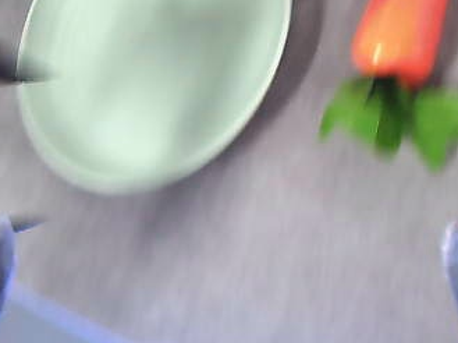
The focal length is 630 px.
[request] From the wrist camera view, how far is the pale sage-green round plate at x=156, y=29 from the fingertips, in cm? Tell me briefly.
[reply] approx 30.6 cm
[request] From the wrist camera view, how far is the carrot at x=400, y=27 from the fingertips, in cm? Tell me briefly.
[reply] approx 20.1 cm
